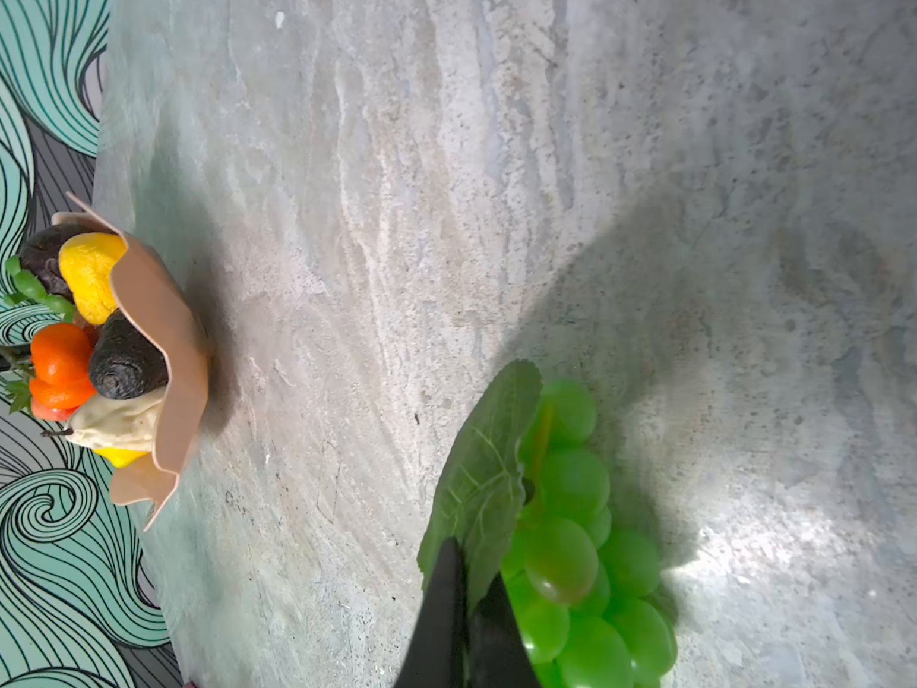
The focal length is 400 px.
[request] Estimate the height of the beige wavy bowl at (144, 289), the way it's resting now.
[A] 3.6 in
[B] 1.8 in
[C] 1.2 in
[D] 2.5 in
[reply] D
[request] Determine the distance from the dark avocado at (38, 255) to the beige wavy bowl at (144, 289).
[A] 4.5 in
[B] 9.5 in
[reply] A
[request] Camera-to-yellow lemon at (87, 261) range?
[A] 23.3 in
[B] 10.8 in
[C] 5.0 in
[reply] B
